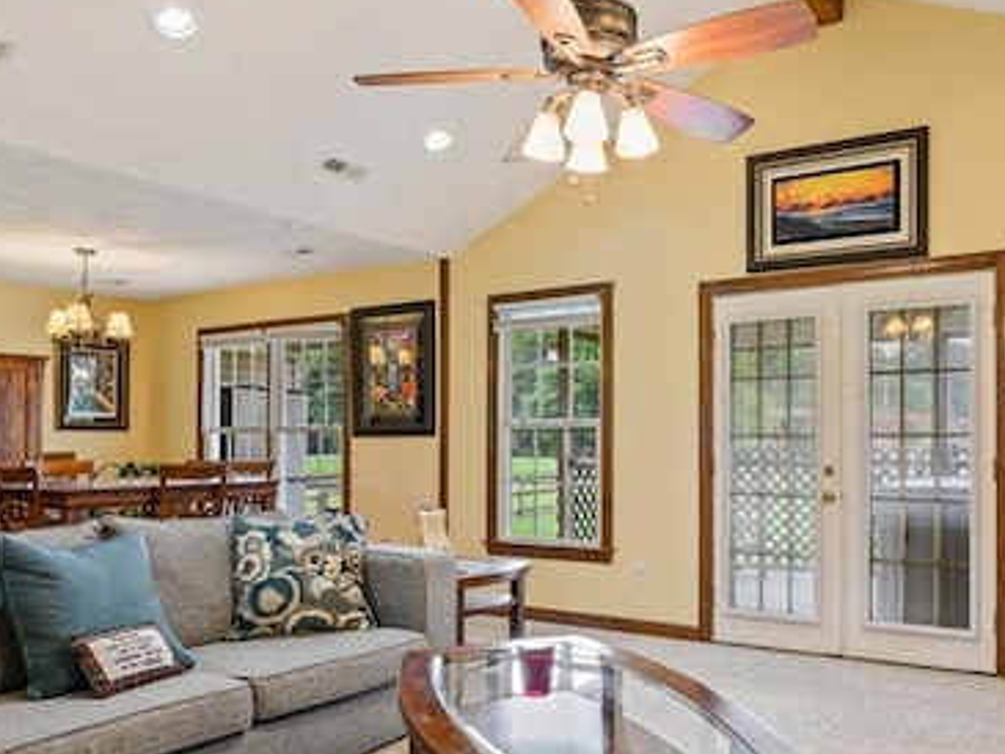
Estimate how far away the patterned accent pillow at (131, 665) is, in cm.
253.3
